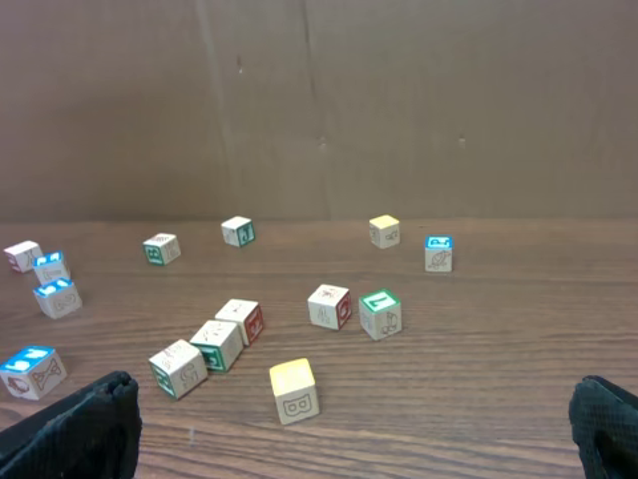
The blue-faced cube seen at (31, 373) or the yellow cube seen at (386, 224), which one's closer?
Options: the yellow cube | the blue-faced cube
the blue-faced cube
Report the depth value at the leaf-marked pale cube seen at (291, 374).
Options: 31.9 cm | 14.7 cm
31.9 cm
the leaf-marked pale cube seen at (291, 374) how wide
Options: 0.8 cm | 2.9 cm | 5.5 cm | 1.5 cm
2.9 cm
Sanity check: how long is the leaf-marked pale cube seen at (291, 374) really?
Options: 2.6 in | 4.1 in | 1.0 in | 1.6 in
1.6 in
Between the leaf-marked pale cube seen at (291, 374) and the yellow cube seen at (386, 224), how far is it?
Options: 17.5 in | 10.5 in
10.5 in
